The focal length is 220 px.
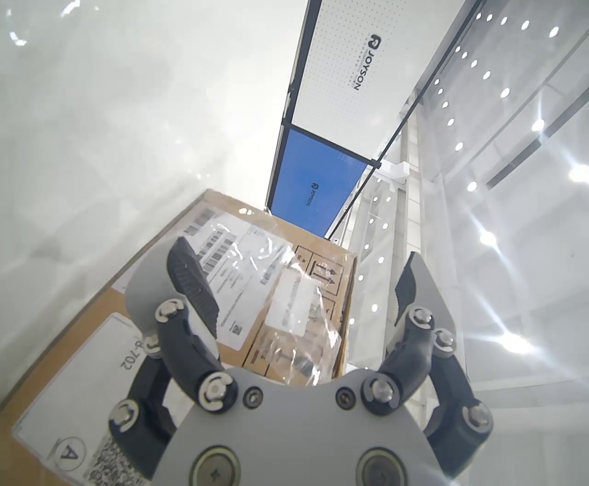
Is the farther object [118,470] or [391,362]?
[118,470]

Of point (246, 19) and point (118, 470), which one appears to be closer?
point (118, 470)

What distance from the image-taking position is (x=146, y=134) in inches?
4.80

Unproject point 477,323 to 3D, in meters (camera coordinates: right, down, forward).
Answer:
(3.409, 1.577, 4.108)

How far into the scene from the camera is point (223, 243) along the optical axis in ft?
0.607

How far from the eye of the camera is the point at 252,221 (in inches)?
8.19

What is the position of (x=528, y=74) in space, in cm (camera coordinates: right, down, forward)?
(455.8, -339.1, 382.7)

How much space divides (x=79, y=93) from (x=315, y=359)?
0.185 metres

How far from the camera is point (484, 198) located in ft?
14.829

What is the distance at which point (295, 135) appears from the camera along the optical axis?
2.343 metres

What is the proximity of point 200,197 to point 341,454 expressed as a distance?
215 millimetres

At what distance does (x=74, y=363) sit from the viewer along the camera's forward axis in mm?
112

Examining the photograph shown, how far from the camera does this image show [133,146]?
0.118 meters

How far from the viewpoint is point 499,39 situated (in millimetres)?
4502

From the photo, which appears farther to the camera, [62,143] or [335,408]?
[62,143]

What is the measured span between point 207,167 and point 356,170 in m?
2.436

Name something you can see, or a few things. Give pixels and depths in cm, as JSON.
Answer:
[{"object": "box", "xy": [72, 340], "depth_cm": 11.8}]

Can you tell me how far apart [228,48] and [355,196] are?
266.4cm
